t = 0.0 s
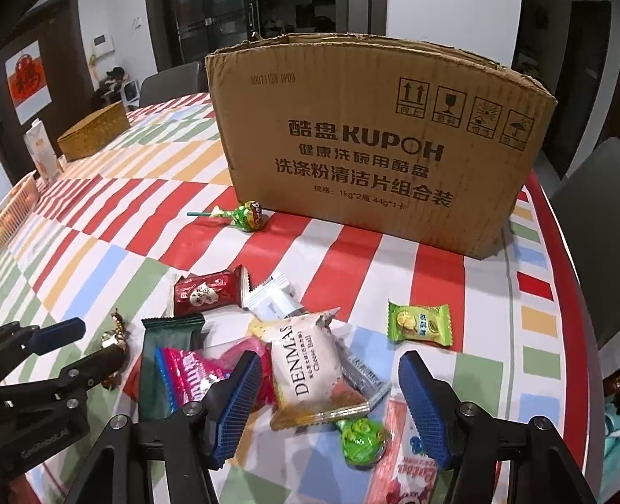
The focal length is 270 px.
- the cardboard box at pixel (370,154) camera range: 16.7 centimeters
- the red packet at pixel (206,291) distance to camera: 17.3 centimeters
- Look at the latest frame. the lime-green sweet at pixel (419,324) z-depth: 15.0 centimeters
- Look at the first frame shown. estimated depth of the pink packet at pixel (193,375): 12.0 centimeters
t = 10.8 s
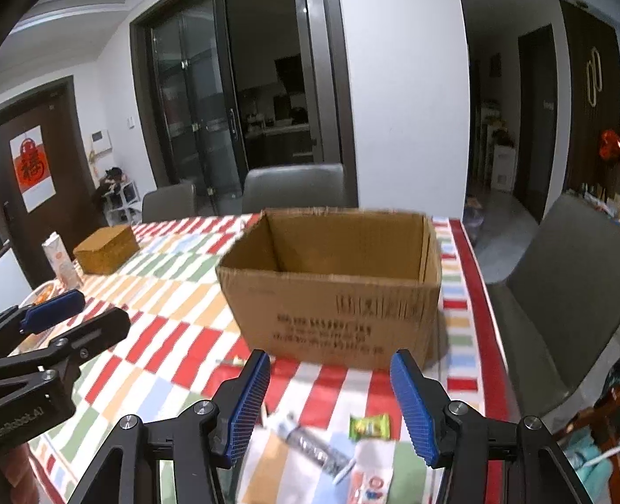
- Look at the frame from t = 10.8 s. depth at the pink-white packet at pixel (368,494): 16.9 centimeters
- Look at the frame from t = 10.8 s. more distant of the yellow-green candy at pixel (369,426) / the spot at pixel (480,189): The spot at pixel (480,189)
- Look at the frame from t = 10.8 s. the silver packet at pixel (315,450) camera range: 21.7 centimeters
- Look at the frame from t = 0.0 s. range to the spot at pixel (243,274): 19.3 centimeters
